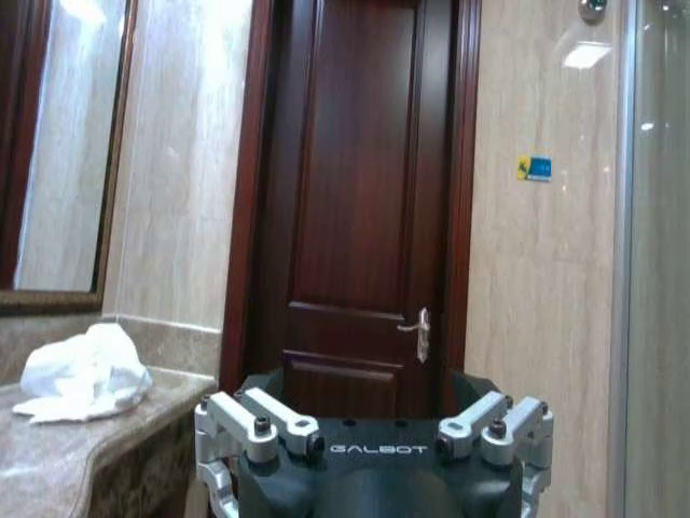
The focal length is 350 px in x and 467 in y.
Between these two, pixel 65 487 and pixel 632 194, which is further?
pixel 632 194

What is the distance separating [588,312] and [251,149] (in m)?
1.221

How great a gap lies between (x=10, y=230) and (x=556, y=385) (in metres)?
1.897

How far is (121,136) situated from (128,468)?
0.790 m

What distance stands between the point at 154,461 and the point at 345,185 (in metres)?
0.891

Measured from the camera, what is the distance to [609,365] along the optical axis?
1.154m

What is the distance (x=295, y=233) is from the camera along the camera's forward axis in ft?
4.345

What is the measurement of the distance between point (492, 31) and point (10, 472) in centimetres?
152.8

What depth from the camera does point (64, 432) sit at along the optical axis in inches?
26.20

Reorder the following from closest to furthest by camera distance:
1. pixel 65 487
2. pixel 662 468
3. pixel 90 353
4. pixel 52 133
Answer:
pixel 65 487 → pixel 90 353 → pixel 662 468 → pixel 52 133

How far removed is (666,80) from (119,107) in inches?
72.73

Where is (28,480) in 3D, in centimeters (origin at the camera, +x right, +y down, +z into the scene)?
(-46.5, 23.9, 50.5)

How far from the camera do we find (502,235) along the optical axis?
3.981 feet

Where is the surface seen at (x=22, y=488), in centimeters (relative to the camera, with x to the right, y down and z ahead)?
(-45.5, 23.7, 48.5)

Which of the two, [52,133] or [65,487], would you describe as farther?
[52,133]

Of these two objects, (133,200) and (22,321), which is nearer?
(22,321)

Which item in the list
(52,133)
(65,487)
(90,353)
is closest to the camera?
(65,487)

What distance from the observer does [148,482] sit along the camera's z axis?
85.4cm

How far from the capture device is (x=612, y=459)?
1.129 m

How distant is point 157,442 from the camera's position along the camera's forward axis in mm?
888

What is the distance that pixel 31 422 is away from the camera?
678 mm

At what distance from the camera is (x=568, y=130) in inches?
48.66

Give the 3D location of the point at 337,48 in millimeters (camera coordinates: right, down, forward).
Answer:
(-45, -630, 1377)
